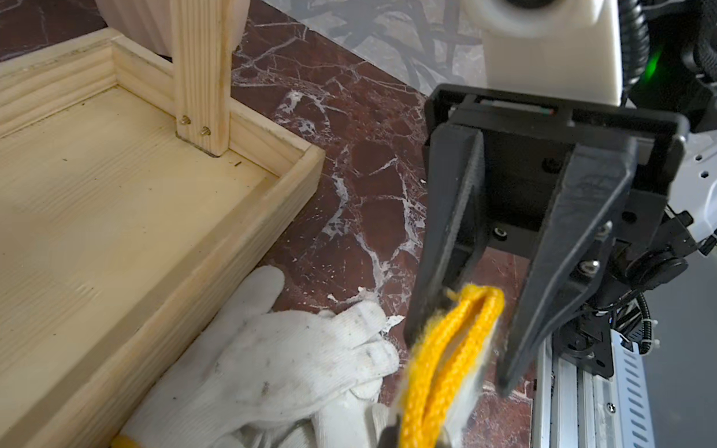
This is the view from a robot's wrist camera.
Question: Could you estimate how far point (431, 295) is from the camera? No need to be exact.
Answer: 13 cm

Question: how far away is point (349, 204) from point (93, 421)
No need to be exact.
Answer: 27 cm

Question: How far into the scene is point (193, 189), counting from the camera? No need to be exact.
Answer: 39 cm

